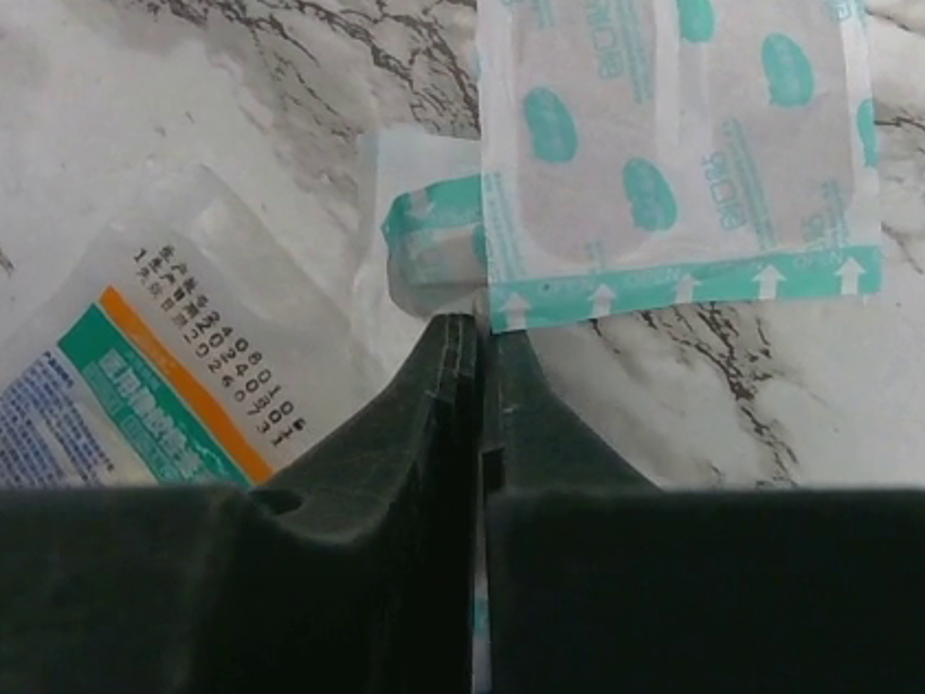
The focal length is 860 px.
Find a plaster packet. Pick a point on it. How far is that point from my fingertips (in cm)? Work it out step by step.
Where the fingertips would meet: at (482, 341), depth ~ 14.9 cm
Plaster packet: at (675, 25), depth ~ 14.1 cm
Ahead = object depth - fingertip depth = 14.1 - 14.9 = -0.8 cm
Right of the fingertips ~ 3.2 cm
Down from the fingertips ~ -5.3 cm
Distance = sqrt(ahead**2 + right**2 + down**2) = sqrt((-0.8)**2 + 3.2**2 + (-5.3)**2) = 6.2 cm
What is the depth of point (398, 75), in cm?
15.4
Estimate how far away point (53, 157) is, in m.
0.17
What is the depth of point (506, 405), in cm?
10.0
